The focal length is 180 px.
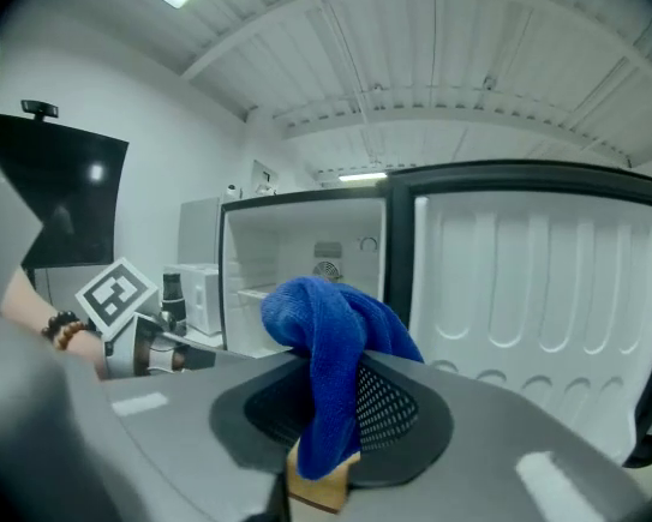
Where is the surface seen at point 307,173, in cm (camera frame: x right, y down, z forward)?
(-40.1, -188.4, 368.2)

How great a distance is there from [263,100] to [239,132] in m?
0.509

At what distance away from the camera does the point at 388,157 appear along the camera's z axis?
9.721 ft

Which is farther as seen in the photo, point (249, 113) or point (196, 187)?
point (249, 113)

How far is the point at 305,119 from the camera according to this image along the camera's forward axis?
217.4cm

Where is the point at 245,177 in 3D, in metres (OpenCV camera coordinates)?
(-0.948, -0.977, 1.932)

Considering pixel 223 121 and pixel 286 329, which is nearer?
pixel 286 329

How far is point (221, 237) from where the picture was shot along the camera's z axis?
422mm

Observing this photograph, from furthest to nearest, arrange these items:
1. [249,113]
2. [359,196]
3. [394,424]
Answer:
[249,113] → [359,196] → [394,424]

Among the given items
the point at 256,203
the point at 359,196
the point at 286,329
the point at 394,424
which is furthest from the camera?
the point at 256,203

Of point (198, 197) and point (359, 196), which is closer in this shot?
point (359, 196)

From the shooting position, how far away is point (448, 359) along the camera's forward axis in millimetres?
178

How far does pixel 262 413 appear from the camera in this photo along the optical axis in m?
0.061

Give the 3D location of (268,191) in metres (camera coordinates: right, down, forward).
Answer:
(-0.765, -0.915, 2.265)

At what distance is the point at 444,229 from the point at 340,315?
172 millimetres

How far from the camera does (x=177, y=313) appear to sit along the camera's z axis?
1.934ft

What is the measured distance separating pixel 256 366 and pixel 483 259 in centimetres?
22.6

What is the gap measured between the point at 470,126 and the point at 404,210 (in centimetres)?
291.1

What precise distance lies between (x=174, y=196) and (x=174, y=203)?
66mm

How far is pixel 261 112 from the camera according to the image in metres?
1.911

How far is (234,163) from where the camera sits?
189.7 cm

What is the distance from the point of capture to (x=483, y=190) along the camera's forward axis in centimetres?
15.1

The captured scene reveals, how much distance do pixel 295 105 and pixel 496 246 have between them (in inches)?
106.07
